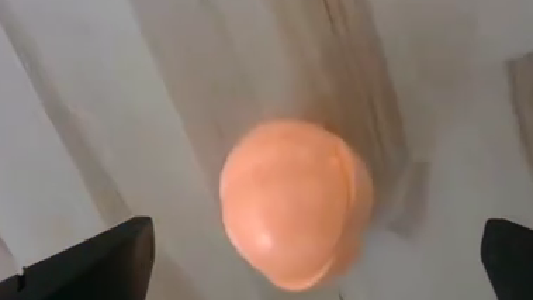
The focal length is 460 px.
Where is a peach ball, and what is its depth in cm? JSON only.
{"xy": [294, 199], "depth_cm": 14.7}
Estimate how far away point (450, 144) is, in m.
0.188
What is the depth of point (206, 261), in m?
0.200
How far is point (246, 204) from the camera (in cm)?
15.3
